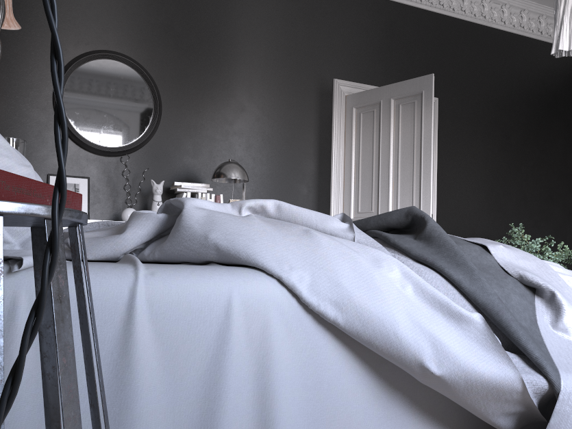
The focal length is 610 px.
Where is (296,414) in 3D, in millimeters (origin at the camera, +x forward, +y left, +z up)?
(1661, -28, -555)

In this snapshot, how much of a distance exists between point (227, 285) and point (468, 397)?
752 millimetres

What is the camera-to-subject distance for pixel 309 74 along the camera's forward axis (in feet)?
20.5

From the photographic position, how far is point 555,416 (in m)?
1.65

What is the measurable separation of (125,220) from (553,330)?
3788 mm

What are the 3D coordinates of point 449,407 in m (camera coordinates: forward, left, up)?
(1.92, -0.52, -0.61)

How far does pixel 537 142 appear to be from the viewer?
25.4ft

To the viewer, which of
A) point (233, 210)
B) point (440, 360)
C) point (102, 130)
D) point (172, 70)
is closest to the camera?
point (440, 360)

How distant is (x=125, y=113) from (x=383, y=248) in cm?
392

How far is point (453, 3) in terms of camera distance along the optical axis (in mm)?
7145

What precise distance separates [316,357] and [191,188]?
12.1 ft

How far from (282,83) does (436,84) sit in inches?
78.1

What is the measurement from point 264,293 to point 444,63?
20.0 feet

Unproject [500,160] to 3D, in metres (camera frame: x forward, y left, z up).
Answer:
(7.43, -2.60, 0.65)

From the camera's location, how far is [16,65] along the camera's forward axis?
16.3 feet

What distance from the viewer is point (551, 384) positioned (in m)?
1.68

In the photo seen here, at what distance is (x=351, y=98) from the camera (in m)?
6.39

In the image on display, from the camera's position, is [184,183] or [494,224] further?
[494,224]

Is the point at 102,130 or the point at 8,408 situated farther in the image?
the point at 102,130

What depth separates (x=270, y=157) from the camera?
600 cm

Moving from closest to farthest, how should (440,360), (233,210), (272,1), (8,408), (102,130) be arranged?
1. (8,408)
2. (440,360)
3. (233,210)
4. (102,130)
5. (272,1)

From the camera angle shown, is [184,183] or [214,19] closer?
[184,183]

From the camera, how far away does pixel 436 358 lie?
1670mm
